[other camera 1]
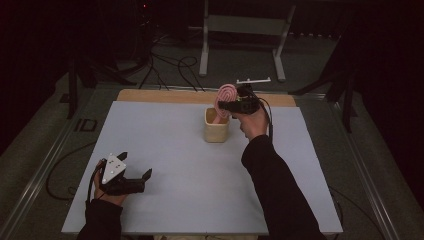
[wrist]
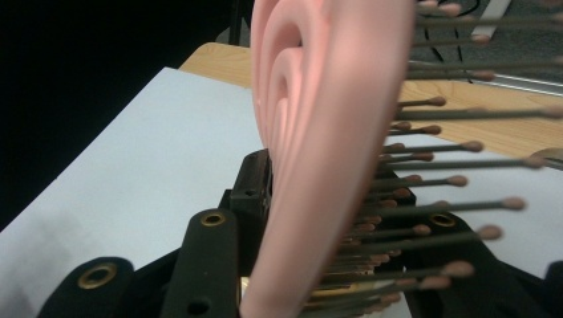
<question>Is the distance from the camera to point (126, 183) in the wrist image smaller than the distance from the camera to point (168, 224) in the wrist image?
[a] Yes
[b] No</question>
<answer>[b]</answer>
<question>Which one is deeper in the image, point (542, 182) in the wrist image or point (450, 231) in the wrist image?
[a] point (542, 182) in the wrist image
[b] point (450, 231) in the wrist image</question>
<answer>[a]</answer>
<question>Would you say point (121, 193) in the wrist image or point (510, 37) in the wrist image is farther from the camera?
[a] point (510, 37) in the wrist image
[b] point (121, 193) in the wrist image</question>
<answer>[a]</answer>
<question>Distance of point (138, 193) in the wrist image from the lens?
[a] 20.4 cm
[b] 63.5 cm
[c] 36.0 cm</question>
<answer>[c]</answer>
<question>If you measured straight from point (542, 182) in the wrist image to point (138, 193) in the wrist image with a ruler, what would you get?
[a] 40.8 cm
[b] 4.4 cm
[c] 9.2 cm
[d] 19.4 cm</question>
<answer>[a]</answer>
